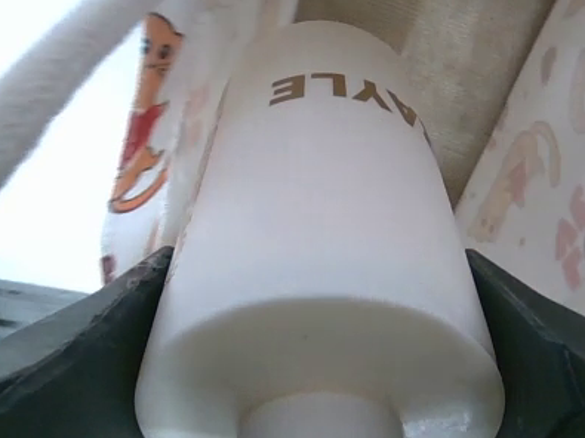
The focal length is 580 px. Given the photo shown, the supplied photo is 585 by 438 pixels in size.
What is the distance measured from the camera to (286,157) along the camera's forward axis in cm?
11.7

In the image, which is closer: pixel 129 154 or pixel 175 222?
pixel 129 154

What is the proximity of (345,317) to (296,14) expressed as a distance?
220mm

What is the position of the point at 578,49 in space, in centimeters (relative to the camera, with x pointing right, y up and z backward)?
(10.4, 6.2, -20.0)

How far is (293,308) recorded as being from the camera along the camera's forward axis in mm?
85

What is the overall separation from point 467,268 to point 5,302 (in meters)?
0.401

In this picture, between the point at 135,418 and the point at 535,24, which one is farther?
the point at 535,24

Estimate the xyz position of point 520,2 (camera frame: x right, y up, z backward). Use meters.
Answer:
(0.104, 0.098, -0.251)

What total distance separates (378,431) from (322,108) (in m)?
0.073

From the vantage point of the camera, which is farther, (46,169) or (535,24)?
(46,169)

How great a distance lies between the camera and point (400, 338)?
0.088 m

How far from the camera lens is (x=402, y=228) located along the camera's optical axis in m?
0.102

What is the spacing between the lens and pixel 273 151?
12.0cm

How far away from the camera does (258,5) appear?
226 millimetres

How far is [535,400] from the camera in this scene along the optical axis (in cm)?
9.3

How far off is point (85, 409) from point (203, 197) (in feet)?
0.160

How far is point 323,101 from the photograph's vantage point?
0.134m

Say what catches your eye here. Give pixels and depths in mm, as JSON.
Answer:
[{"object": "wide cream bottle", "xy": [325, 264], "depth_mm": 90}]
